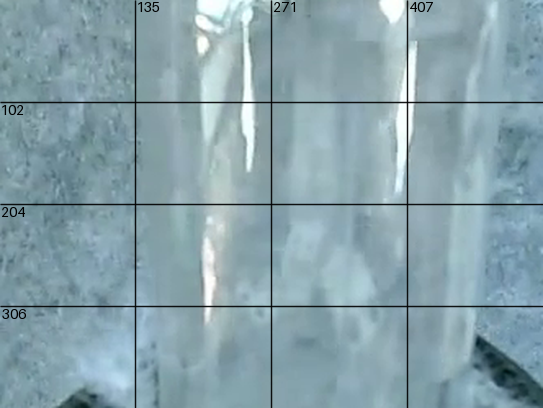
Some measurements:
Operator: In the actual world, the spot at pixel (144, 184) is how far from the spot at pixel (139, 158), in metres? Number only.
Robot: 0.010
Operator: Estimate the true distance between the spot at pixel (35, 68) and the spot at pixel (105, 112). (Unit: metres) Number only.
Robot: 0.032
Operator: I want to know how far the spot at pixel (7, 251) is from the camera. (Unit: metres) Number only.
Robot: 0.281
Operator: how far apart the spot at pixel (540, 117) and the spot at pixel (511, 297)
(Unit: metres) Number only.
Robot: 0.063
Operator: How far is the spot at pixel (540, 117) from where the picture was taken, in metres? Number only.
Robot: 0.263
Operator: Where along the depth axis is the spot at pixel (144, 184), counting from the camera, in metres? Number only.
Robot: 0.276
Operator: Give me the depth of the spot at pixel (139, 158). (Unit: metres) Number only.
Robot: 0.276
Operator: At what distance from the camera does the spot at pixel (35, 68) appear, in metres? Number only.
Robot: 0.279
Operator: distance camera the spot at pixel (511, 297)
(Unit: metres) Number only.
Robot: 0.265
